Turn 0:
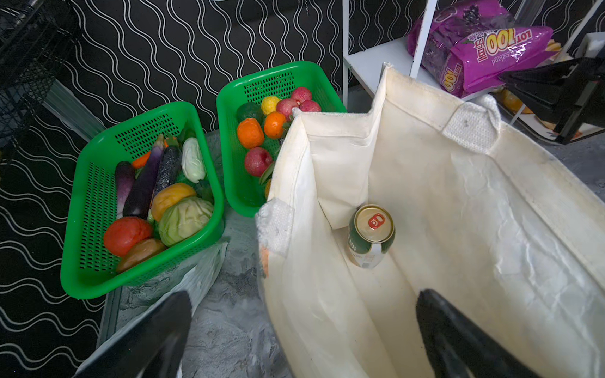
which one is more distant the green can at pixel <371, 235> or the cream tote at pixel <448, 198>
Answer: The green can lies farther out.
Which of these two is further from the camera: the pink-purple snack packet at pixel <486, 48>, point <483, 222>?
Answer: Farther: the pink-purple snack packet at pixel <486, 48>
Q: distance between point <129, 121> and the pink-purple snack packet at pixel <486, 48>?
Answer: roughly 71.8 cm
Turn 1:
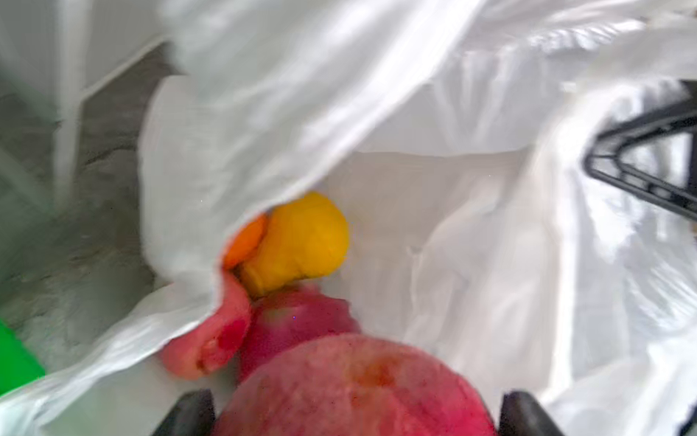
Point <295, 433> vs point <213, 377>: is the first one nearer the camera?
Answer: yes
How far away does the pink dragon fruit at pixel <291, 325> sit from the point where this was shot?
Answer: 33.6 cm.
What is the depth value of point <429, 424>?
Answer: I'd say 7.9 cm.
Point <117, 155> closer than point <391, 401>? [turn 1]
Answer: no
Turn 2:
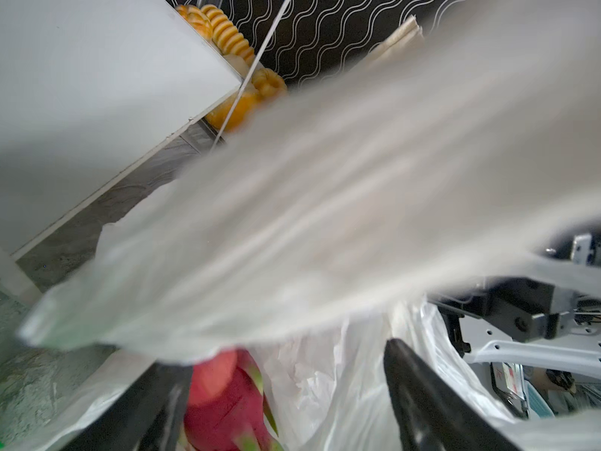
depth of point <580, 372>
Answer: Estimated at 36.6 cm.
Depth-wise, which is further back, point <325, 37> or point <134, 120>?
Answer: Point <325, 37>, by depth.
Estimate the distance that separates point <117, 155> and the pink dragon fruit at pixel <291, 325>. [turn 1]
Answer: It's about 17.4 cm.
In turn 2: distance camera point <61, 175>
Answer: About 16.7 cm.
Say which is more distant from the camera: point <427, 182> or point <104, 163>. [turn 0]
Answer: point <104, 163>
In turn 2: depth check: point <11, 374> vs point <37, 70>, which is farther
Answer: Probably point <11, 374>.
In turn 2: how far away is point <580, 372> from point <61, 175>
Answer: Close to 61.5 cm.
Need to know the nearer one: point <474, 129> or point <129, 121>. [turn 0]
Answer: Looks like point <474, 129>.
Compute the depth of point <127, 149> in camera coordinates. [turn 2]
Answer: 19.9 cm, roughly.
